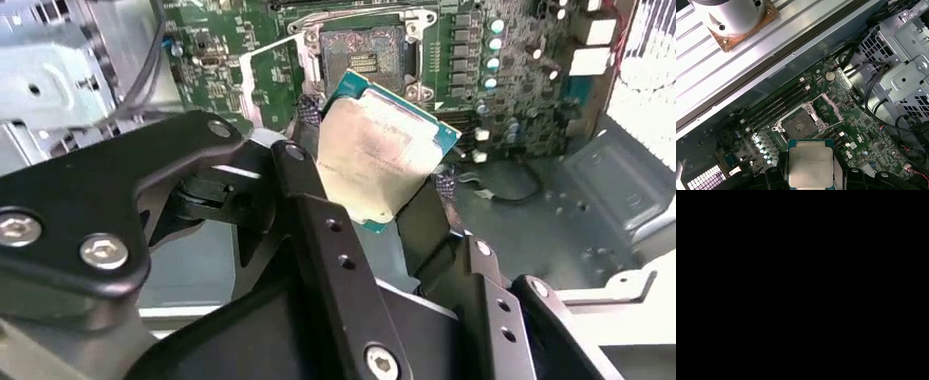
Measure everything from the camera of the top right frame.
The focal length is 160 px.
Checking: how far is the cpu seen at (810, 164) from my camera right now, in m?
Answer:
0.149
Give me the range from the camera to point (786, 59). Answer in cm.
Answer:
18.7
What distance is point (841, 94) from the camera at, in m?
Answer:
0.333
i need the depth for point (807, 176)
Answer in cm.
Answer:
14.8
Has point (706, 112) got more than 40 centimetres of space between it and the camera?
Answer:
no
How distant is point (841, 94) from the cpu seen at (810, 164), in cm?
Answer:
21.1
